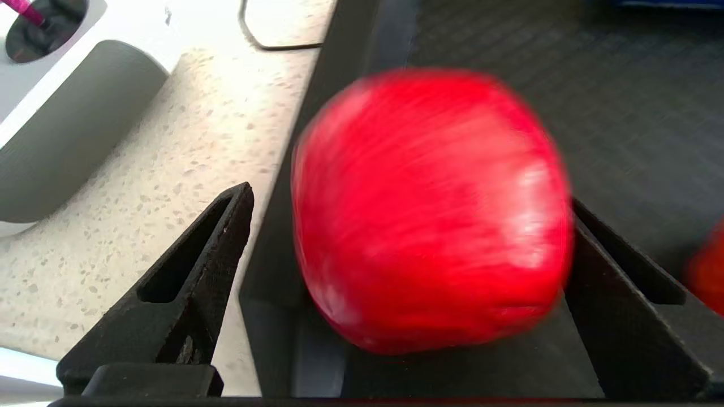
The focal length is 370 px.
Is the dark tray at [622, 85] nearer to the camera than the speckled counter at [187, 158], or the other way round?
dark tray
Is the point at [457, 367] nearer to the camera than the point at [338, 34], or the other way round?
point at [457, 367]
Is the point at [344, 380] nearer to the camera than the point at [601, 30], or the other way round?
point at [344, 380]
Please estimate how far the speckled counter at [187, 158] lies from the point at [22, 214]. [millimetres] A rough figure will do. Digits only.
85
